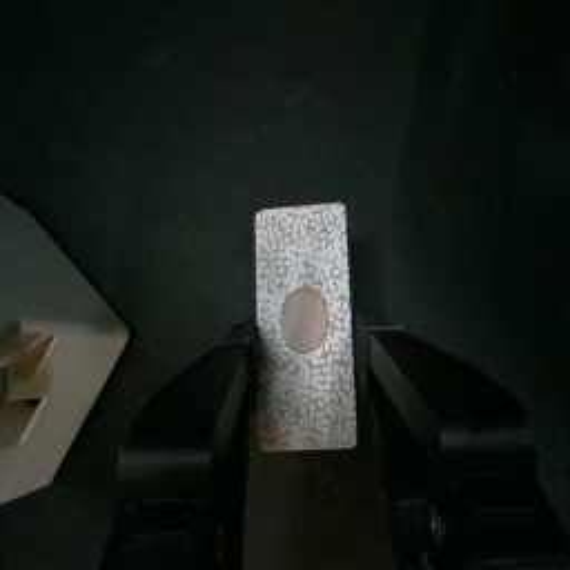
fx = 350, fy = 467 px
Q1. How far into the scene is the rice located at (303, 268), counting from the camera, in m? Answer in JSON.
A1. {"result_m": 0.13}

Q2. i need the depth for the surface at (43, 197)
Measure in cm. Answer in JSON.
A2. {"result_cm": 21}

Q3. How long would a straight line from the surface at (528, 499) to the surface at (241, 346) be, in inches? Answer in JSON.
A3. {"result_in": 3}

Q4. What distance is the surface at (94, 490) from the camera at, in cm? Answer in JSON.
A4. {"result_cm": 18}

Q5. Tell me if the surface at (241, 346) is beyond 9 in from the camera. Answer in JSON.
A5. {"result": false}

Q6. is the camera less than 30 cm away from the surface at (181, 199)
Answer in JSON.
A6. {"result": true}

